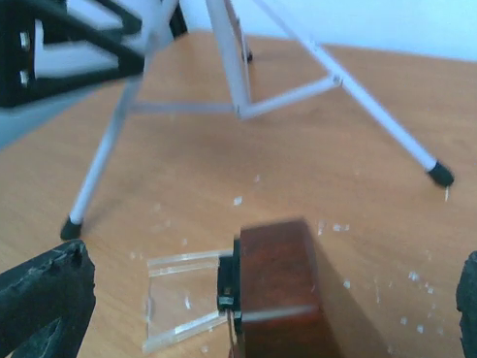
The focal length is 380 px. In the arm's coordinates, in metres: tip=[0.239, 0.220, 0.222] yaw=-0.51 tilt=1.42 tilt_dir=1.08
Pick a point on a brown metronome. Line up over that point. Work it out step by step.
Brown metronome: pixel (288, 303)
Spot straight below the gripper: (291, 314)
Offset right in the picture ~ -0.001 m
Offset up in the picture ~ 0.003 m
Picture right, in the arm's axes = (cos(yaw), sin(yaw)) = (cos(-0.51), sin(-0.51)) = (0.873, -0.488)
Picture up, in the arm's axes = (-sin(yaw), cos(yaw)) = (0.488, 0.873)
Move = offset right * picture right + offset up * picture up = -0.001 * (0.873, -0.488) + 0.003 * (0.488, 0.873) = (0.001, 0.003) m
New position = tip + move = (0.239, 0.220) + (0.001, 0.003) = (0.240, 0.223) m
Length of the move = sqrt(0.001**2 + 0.003**2) = 0.003 m
Lined up already (within 0.02 m)? 0.003 < 0.02, so yes
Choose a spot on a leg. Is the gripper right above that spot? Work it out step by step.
Leg: pixel (439, 173)
Spot straight below the gripper: (291, 314)
Offset right in the picture ~ 0.134 m
Offset up in the picture ~ 0.223 m
Picture right, in the arm's axes = (cos(yaw), sin(yaw)) = (cos(-0.51), sin(-0.51)) = (0.873, -0.488)
Picture up, in the arm's axes = (-sin(yaw), cos(yaw)) = (0.488, 0.873)
Move = offset right * picture right + offset up * picture up = 0.134 * (0.873, -0.488) + 0.223 * (0.488, 0.873) = (0.226, 0.129) m
New position = tip + move = (0.239, 0.220) + (0.226, 0.129) = (0.465, 0.349) m
Length of the move = sqrt(0.226**2 + 0.129**2) = 0.260 m
Lined up (within 0.02 m)? 0.260 >= 0.02, so no
